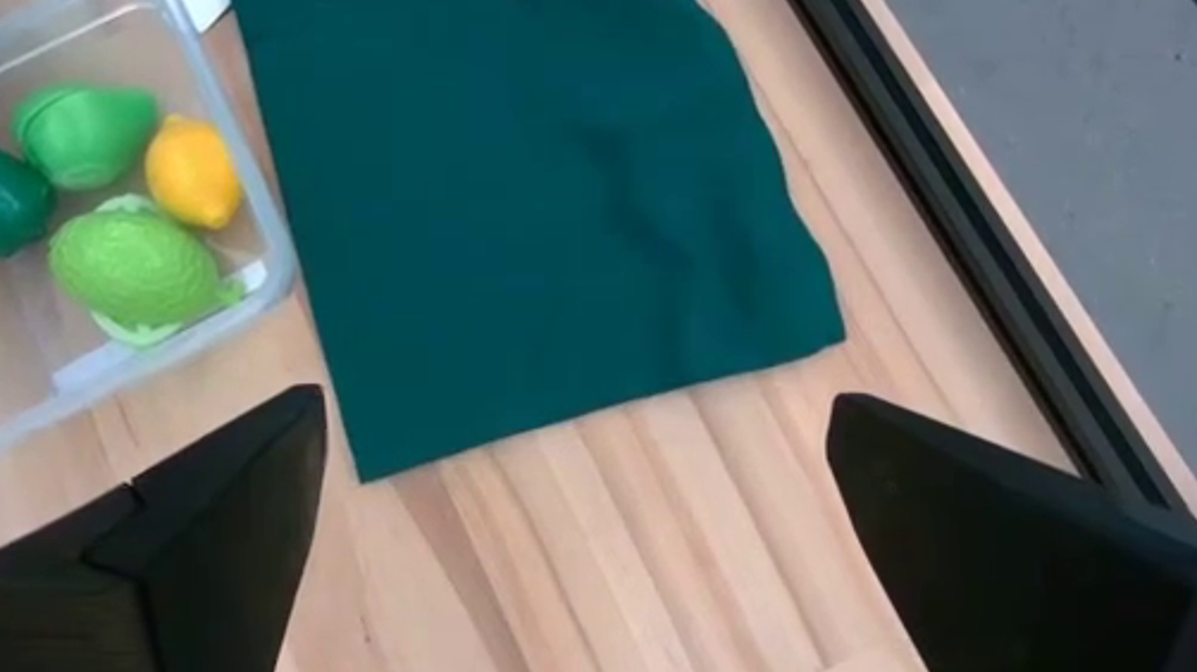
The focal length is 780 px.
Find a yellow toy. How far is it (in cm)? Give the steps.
Pixel: (191, 172)
Opposite edges: (174, 216), (217, 131)
Size in the image = sqrt((217 - 174)**2 + (216 - 131)**2) = 95 px
Real size ~ 4.2 cm
Distance = focal length * real size / size in the image = 780 * 4.2 / 95 = 34.5 cm
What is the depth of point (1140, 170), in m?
1.195
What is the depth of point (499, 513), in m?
0.343
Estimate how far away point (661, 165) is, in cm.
36.0
